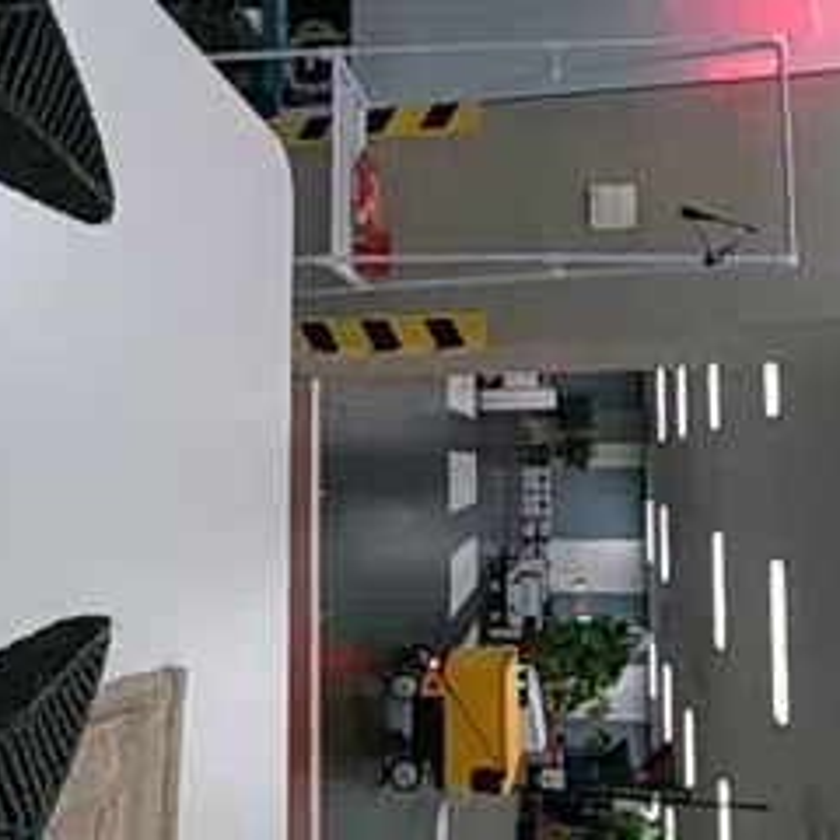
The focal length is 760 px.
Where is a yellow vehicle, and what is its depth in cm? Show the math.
Location: (470, 691)
Edge pixels: (463, 649), (463, 792)
Apparent size = 792 − 649 = 143 px
Physical size ≈ 77.1 cm
Depth = focal length × physical size / apparent size = 760 × 77.1 / 143 = 409.8 cm
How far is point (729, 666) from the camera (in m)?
8.056
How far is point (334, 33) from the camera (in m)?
2.285
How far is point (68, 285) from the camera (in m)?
0.347
